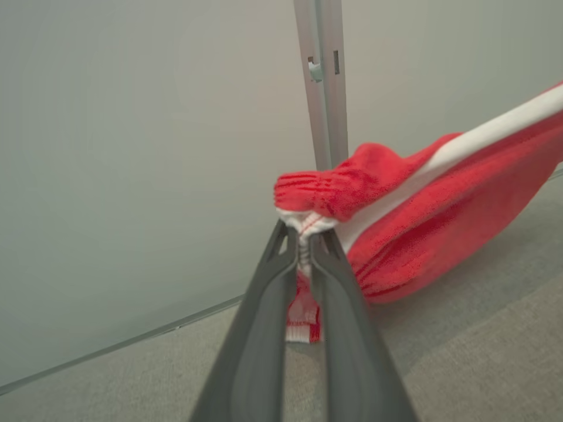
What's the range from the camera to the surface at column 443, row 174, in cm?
12.1 centimeters.
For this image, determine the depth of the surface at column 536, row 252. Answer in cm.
23.5 centimeters.
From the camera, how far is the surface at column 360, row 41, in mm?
409 millimeters.
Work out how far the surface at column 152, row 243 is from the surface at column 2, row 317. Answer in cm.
29.0 centimeters.
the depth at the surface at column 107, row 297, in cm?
52.7 centimeters.
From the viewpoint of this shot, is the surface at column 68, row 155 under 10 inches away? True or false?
False.
